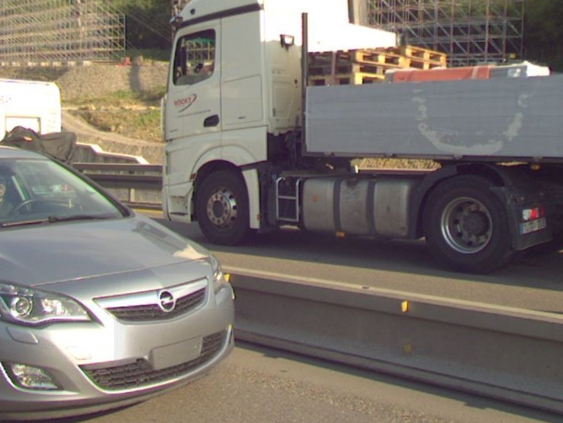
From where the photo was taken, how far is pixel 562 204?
853cm

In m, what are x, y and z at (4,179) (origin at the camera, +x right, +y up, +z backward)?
(-2.22, 0.25, -6.15)

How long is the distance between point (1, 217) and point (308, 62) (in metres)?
5.22

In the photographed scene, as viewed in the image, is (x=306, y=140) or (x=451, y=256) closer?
(x=451, y=256)

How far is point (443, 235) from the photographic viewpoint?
28.2 ft

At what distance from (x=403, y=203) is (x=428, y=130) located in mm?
887

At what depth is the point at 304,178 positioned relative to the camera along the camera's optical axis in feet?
32.7

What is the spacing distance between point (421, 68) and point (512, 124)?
274 cm

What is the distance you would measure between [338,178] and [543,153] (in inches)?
107

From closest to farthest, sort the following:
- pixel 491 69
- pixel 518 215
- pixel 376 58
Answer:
pixel 518 215 → pixel 491 69 → pixel 376 58

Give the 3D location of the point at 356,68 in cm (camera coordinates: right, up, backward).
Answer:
(92, 168, -926)

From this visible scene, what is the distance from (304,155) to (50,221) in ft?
15.5

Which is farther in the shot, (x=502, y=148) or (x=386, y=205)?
(x=386, y=205)

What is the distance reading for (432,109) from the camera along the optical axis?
336 inches

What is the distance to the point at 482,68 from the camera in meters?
8.65

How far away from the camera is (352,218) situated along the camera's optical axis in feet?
30.9

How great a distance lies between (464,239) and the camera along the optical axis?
8.73 meters

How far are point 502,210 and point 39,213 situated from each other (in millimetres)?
4769

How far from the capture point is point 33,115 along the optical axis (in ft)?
55.3

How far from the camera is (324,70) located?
397 inches

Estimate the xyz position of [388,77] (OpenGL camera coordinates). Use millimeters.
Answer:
(1375, 1659, -9831)

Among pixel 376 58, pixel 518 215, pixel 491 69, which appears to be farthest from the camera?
pixel 376 58

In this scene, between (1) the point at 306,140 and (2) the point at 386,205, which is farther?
(1) the point at 306,140
